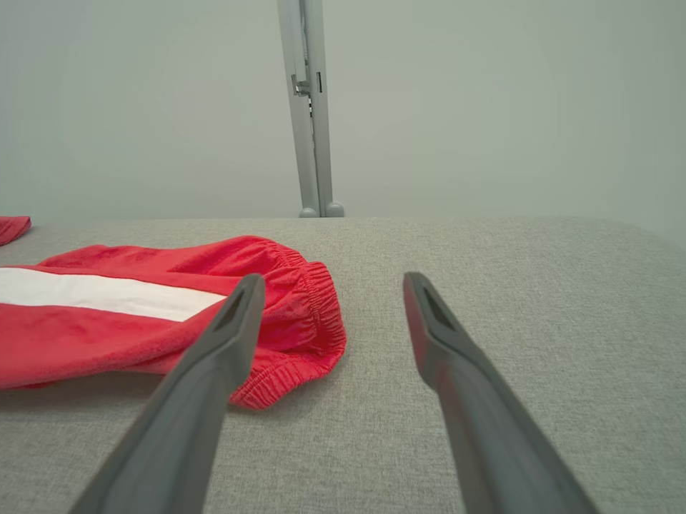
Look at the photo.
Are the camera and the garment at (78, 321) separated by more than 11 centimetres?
yes

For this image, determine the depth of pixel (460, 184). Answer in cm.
~72.2 centimetres

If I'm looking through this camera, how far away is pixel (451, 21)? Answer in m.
~0.574 metres

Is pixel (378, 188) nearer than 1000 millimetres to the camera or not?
yes

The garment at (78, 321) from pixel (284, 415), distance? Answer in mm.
~144 millimetres

